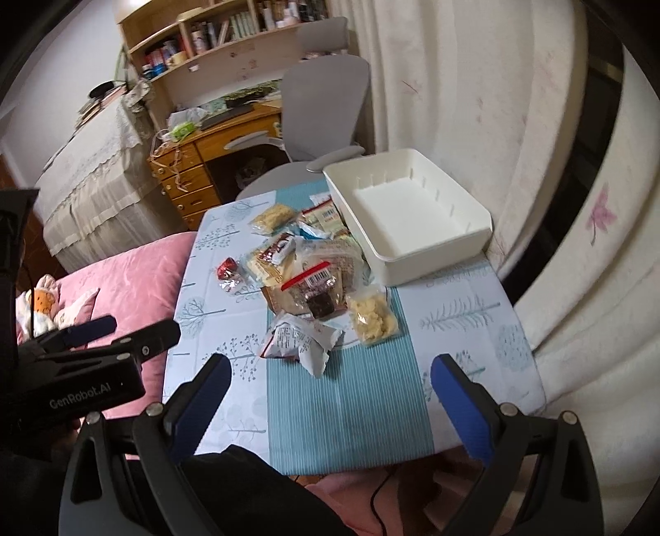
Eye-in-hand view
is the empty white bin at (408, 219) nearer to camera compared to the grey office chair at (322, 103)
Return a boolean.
true

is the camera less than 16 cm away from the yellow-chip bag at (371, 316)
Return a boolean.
false

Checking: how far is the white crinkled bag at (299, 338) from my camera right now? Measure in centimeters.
34.5 cm from the camera.

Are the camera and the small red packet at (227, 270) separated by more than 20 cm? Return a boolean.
true

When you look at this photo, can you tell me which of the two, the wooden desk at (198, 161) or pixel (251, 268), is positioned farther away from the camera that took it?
The wooden desk at (198, 161) is more distant.

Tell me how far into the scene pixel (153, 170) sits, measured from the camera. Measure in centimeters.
Its depth is about 111.2 cm.

